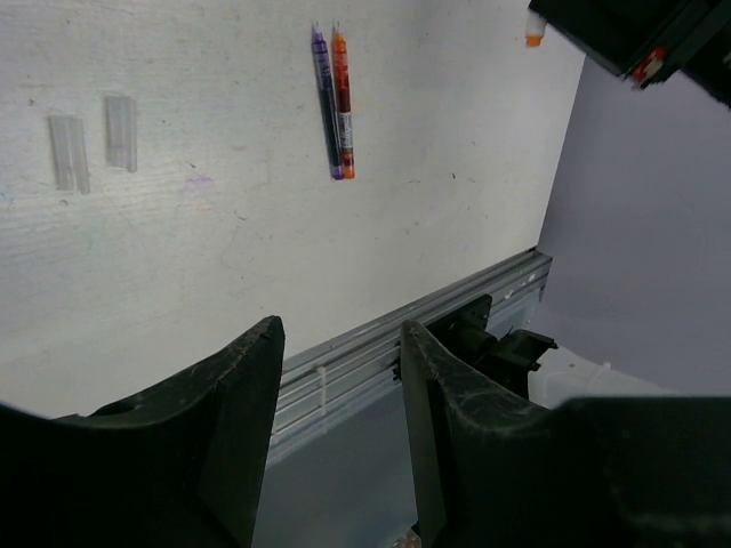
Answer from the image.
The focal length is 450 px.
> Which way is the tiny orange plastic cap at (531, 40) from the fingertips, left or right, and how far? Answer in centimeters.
12.7 cm to the right.
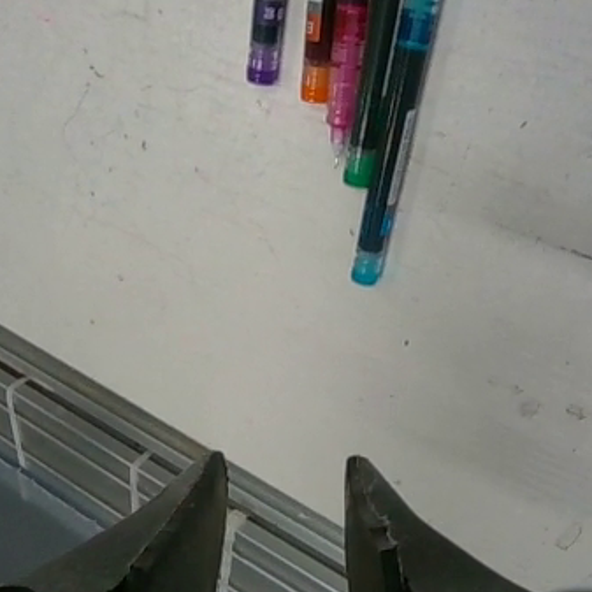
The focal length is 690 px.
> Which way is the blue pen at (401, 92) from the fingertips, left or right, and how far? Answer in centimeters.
3.1 cm to the right.
